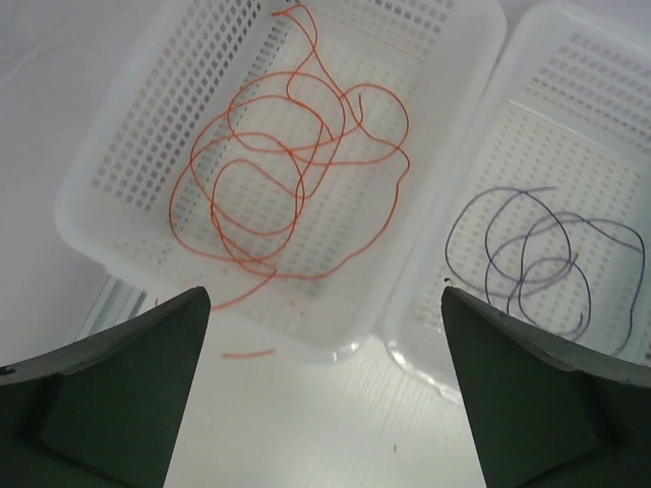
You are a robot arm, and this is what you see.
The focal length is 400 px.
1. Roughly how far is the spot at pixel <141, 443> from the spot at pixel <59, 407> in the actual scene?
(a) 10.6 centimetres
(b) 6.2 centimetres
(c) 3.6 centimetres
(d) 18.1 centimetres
(c)
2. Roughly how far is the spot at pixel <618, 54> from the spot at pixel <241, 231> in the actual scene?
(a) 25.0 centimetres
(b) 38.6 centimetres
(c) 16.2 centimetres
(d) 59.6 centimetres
(b)
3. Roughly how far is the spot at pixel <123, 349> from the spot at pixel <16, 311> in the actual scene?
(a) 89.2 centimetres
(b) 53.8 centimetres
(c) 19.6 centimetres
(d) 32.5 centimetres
(d)
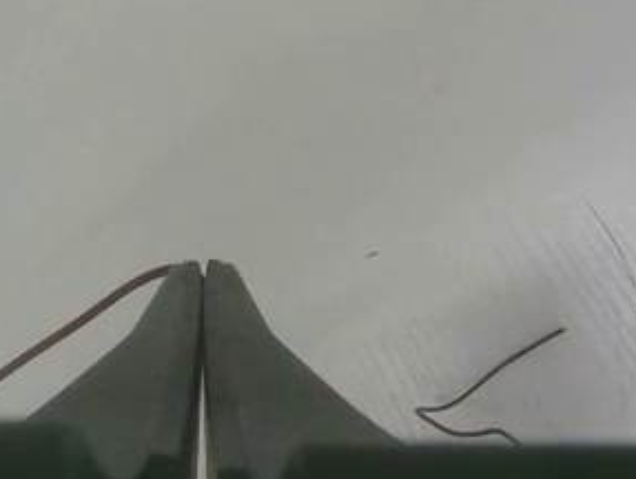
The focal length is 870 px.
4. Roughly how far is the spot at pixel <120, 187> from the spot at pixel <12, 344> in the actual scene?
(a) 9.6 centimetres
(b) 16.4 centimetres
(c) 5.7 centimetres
(a)
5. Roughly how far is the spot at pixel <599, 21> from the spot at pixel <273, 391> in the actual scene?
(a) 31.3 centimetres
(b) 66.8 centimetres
(a)
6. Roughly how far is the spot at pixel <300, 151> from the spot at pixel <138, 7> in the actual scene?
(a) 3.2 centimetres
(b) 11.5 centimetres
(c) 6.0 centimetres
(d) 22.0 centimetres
(b)
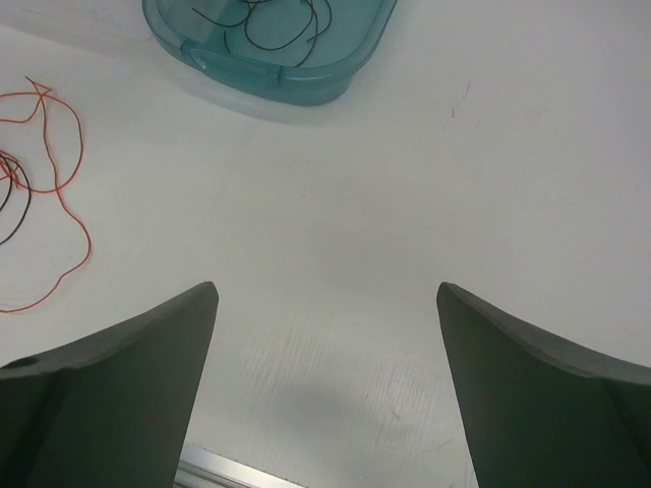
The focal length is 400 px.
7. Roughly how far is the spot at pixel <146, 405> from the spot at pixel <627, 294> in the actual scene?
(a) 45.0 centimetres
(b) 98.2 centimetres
(a)
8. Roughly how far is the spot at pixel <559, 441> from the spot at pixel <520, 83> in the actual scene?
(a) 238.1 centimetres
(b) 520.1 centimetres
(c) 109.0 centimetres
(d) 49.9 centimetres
(d)
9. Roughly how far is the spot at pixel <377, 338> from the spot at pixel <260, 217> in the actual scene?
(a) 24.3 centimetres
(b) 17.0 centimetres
(b)
